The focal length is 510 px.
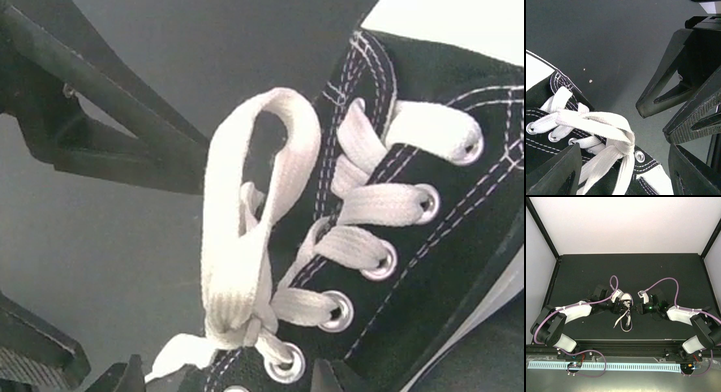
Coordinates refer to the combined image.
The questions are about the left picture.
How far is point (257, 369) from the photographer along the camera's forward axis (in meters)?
0.126

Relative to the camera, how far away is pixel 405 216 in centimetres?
12.1

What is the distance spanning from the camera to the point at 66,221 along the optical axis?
333 millimetres

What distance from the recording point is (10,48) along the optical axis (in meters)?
0.130

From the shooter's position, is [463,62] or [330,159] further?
[330,159]

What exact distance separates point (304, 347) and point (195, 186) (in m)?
0.049

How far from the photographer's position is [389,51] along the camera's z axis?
145 millimetres

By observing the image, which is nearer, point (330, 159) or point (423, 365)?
point (423, 365)

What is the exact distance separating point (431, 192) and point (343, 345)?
0.043 meters

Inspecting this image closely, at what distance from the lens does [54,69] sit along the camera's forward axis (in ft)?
0.419

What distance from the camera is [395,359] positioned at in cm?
13.0

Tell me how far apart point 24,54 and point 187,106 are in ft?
0.484

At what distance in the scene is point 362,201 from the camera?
0.126m

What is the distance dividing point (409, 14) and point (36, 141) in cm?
11.8

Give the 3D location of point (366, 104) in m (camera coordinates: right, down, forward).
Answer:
(0.029, -0.025, 0.146)

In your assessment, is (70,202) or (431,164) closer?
(431,164)

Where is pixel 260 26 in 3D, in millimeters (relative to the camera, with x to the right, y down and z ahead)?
(-1, -82, 251)
